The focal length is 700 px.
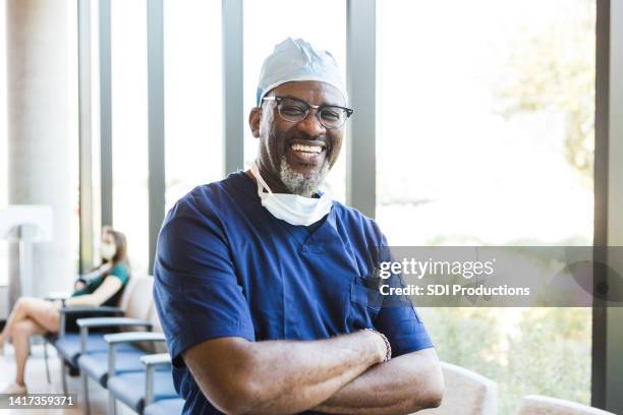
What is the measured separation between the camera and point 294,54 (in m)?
1.50

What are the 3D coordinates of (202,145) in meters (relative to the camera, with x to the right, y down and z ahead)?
(-0.87, -0.49, 5.56)

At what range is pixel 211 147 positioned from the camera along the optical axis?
540cm

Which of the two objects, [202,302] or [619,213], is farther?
[619,213]

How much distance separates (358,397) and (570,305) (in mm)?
1077

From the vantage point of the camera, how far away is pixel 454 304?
2.39 meters

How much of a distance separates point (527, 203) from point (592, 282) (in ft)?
2.72

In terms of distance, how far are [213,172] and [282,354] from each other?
429 cm

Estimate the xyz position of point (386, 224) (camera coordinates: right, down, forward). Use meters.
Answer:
(0.33, 0.07, 3.08)

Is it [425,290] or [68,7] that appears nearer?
[425,290]

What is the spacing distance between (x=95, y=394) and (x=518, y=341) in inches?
141

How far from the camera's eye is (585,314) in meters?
2.10

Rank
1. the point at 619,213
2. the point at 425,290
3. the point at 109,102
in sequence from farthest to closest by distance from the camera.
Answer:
the point at 109,102 → the point at 425,290 → the point at 619,213

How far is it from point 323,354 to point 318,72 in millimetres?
595

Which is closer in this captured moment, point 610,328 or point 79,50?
point 610,328

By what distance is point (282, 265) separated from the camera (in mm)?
1391

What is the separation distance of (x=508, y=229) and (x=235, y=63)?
202cm

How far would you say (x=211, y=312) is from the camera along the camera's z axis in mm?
1295

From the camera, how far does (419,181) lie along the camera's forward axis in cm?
322

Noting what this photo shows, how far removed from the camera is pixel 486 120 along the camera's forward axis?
9.89ft

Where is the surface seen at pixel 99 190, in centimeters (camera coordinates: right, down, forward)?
(-230, -18, 758)

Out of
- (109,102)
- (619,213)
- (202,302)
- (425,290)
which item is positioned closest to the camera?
(202,302)

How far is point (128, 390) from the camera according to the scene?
361cm
